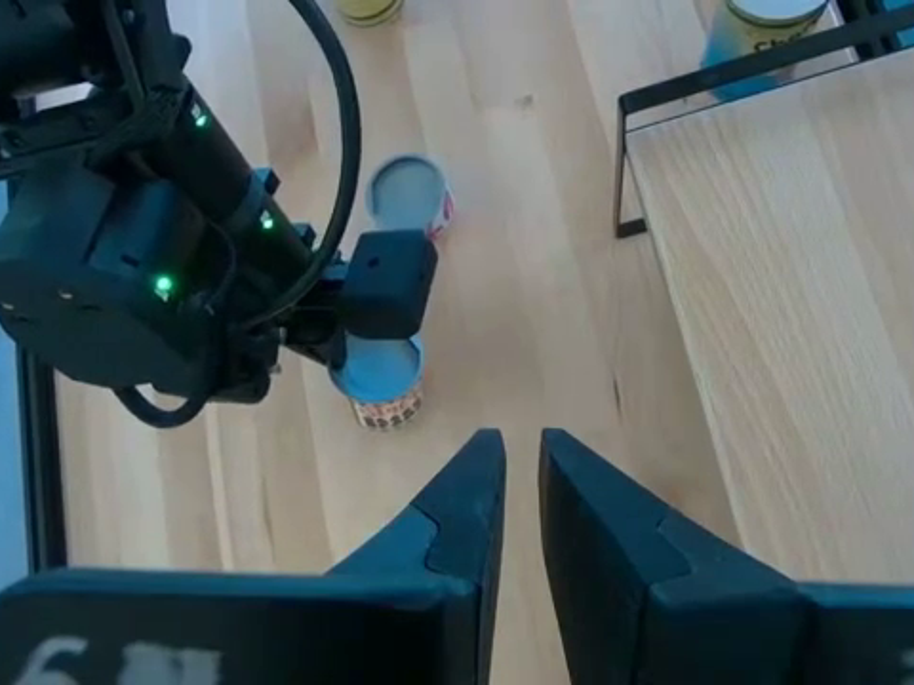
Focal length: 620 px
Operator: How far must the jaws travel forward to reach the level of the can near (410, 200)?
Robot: Roughly 0.40m
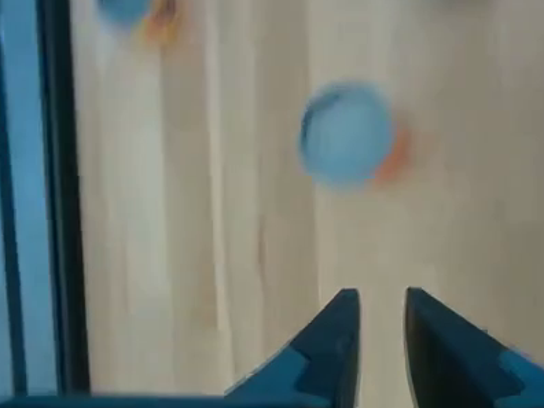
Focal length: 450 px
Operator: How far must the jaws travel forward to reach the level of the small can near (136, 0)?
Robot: Roughly 0.31m
